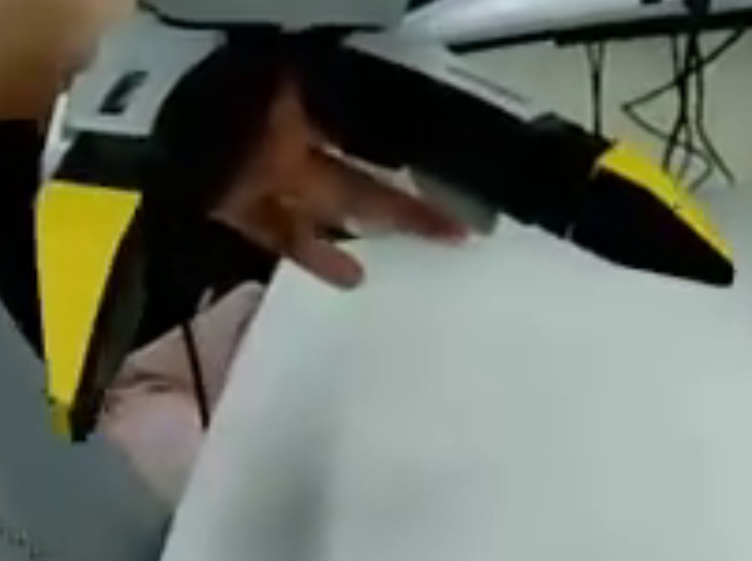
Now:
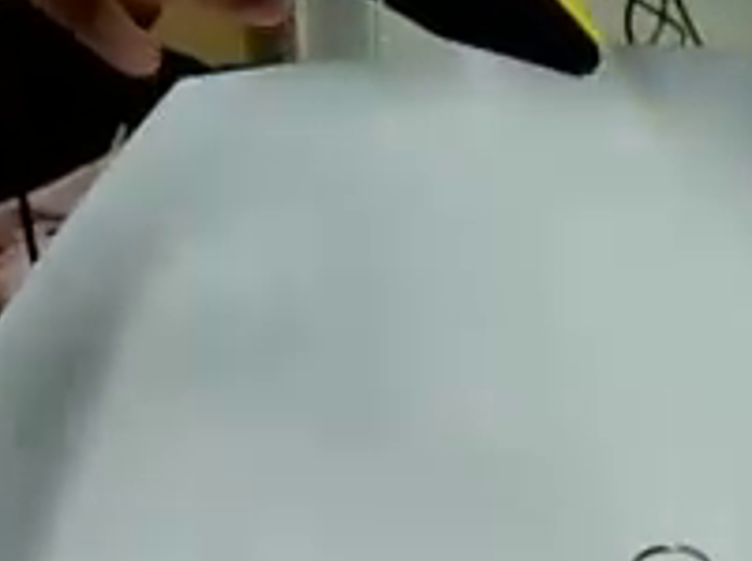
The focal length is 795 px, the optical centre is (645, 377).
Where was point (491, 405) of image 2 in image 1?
[631, 514]
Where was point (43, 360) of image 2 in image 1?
[255, 510]
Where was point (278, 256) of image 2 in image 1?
[435, 416]
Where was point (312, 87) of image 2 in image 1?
[412, 262]
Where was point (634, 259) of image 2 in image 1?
[714, 394]
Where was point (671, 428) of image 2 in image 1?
out of view
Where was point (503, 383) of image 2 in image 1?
[635, 498]
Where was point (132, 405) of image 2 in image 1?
[350, 539]
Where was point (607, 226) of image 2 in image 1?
[690, 368]
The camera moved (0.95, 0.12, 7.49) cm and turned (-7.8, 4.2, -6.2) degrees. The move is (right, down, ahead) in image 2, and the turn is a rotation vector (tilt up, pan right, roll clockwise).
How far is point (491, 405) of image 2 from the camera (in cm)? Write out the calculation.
Same point in image 1: (631, 514)
Lens distortion: small
Without the rotation = (631, 514) rotated by (7.8, -4.2, 6.2) degrees = (564, 400)
Parallax in x = 564 - 491 = 73 px
Pixels from centre = 564 - 645 = -81 px
Depth = (focal length × move right - pixels from centre × move ahead) / parallax = (795 × 0.95 - (-81) × 7.49) / 73 = (755.25 - (-606.69)) / 73 = 1361.94 / 73 = 18.7 cm
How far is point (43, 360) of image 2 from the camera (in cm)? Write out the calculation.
Same point in image 1: (255, 510)
Lens distortion: too large to triangulate
Depth by eye ≈ 18.2 cm
